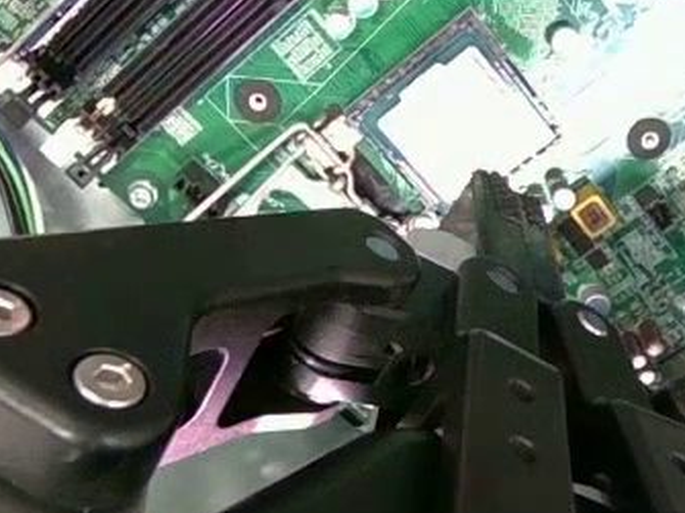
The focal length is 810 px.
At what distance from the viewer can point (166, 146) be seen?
0.227m

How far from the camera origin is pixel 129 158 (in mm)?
230

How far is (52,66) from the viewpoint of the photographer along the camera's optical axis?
0.205 m

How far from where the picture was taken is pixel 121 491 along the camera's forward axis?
7.4 cm

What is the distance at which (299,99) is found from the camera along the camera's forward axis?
0.715 ft

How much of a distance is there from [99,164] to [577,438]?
0.159 m

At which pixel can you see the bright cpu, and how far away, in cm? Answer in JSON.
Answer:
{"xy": [457, 121], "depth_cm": 21.1}

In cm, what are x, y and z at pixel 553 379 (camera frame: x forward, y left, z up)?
(9.7, -2.6, -1.5)

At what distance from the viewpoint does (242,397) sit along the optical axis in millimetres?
110

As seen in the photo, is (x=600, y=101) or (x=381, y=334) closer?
(x=381, y=334)

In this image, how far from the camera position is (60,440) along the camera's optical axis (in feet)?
0.225

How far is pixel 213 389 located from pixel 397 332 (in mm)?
27

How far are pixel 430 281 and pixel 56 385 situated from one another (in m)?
0.067

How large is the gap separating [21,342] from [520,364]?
55mm

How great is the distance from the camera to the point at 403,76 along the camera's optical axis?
209 millimetres

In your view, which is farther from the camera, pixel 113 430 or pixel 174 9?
pixel 174 9

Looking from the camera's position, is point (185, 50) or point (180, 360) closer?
point (180, 360)

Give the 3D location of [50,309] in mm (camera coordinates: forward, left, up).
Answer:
(79, 27, -5)
